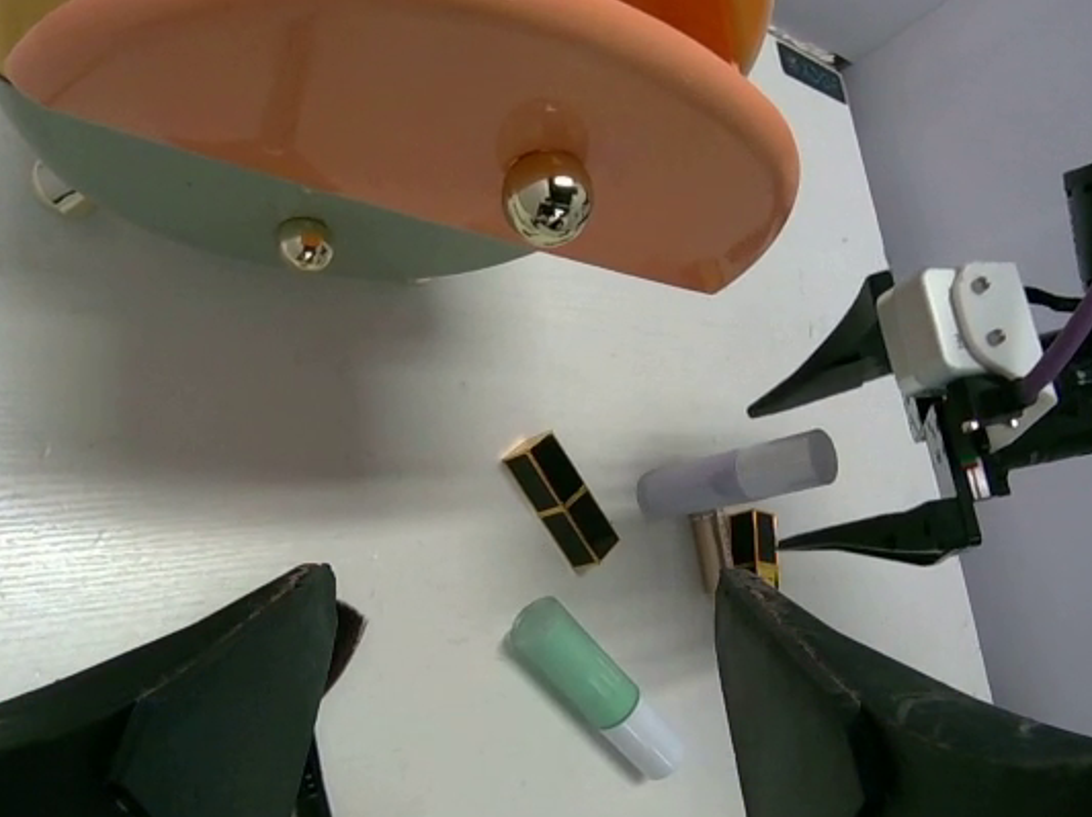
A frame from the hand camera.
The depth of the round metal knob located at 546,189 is 8 inches.
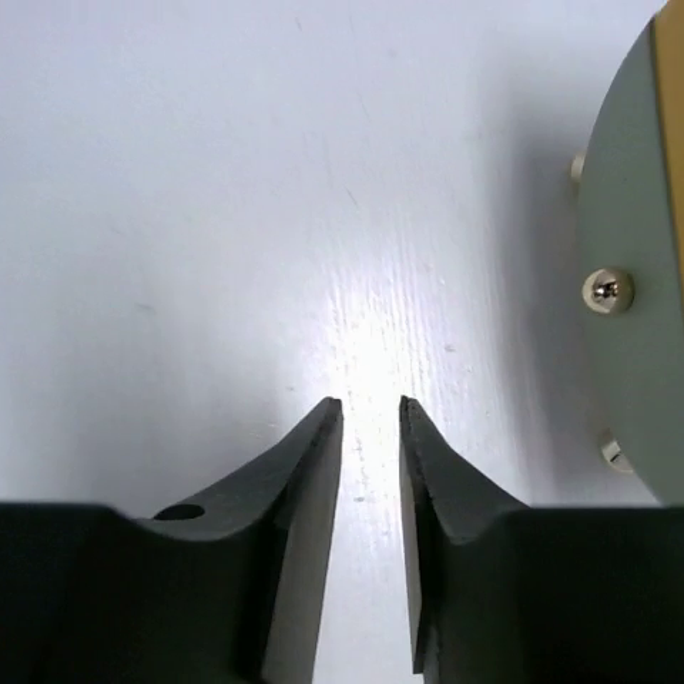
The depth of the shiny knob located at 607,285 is 10 inches.
